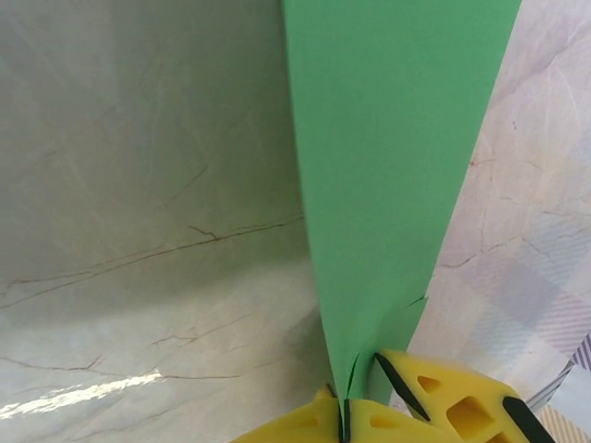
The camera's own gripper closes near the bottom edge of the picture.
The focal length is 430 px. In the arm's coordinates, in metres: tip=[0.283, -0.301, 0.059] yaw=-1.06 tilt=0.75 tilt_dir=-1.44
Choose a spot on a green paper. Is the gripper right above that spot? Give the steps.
Green paper: pixel (391, 163)
Going straight down, the gripper lands at: (244, 317)
Gap right in the picture ≈ 0.048 m
Gap up in the picture ≈ 0.033 m
Picture right, in the arm's axes = (cos(yaw), sin(yaw)) = (cos(-1.06), sin(-1.06)) = (0.489, -0.872)
Picture up, in the arm's axes = (-sin(yaw), cos(yaw)) = (0.872, 0.489)
Move = gap right × picture right + gap up × picture up = 0.048 × (0.489, -0.872) + 0.033 × (0.872, 0.489) = (0.052, -0.026) m
Target = tip + move = (0.283, -0.301) + (0.052, -0.026) = (0.335, -0.327) m
Length of the move = √(0.052² + (-0.026)²) = 0.058 m
Lined up (within 0.02 m)? 0.058 ≥ 0.02, so no
